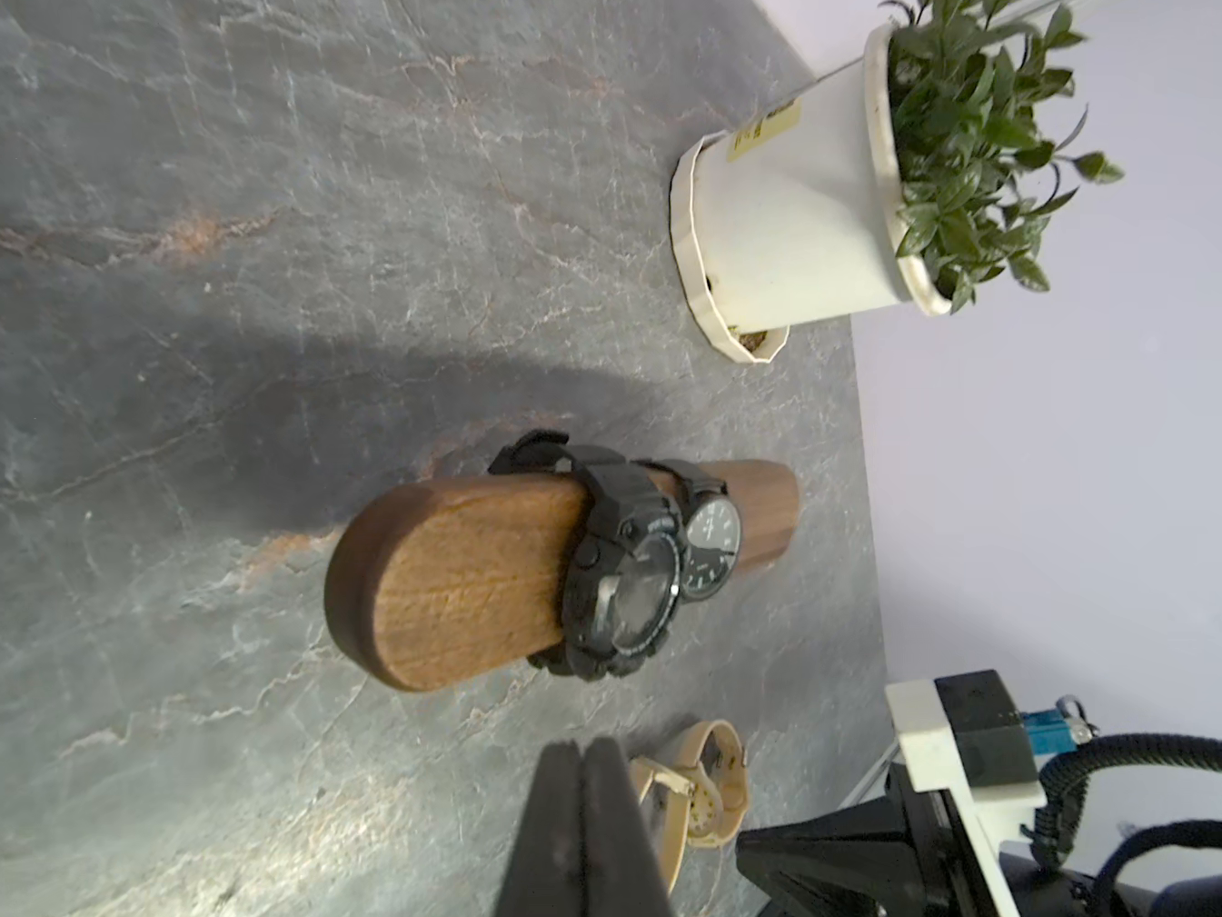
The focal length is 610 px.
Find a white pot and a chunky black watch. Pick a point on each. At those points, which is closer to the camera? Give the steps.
White pot: pixel (789, 194), depth ≈ 37.2 cm
Chunky black watch: pixel (626, 562), depth ≈ 18.3 cm
Depths: 18.3 < 37.2
Answer: chunky black watch
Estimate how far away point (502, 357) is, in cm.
29.5
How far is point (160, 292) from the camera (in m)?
0.191
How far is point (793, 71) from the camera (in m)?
0.664
